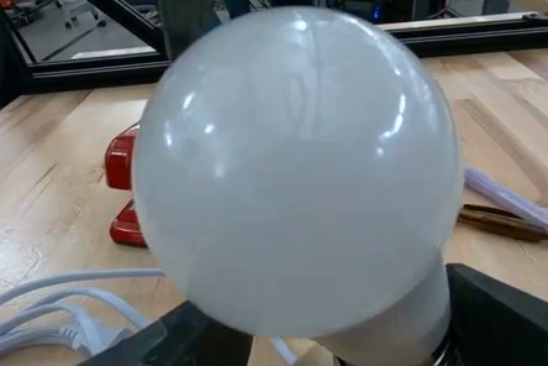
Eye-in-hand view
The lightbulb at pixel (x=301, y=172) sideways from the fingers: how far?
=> Left 1.2cm.
